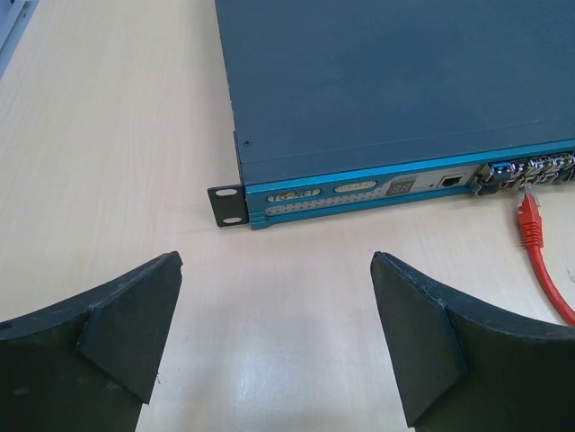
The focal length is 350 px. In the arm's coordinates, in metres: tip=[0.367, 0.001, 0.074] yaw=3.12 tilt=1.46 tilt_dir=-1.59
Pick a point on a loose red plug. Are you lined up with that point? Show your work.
Loose red plug: at (531, 218)
Where the gripper would land, going straight down: (279, 303)
Offset right in the picture: about 0.158 m
Offset up in the picture: about 0.051 m
Picture right, in the arm's axes = (cos(yaw), sin(yaw)) = (cos(3.12), sin(3.12)) = (-1.000, 0.022)
Picture up, in the arm's axes = (-sin(yaw), cos(yaw)) = (-0.022, -1.000)
Move = offset right * picture right + offset up * picture up = 0.158 * (-1.000, 0.022) + 0.051 * (-0.022, -1.000) = (-0.159, -0.048) m
Target = tip + move = (0.367, 0.001) + (-0.159, -0.048) = (0.208, -0.047) m
Length of the move = sqrt((-0.159)^2 + (-0.048)^2) = 0.166 m
Lined up (within 0.02 m)? 0.166 >= 0.02, so no
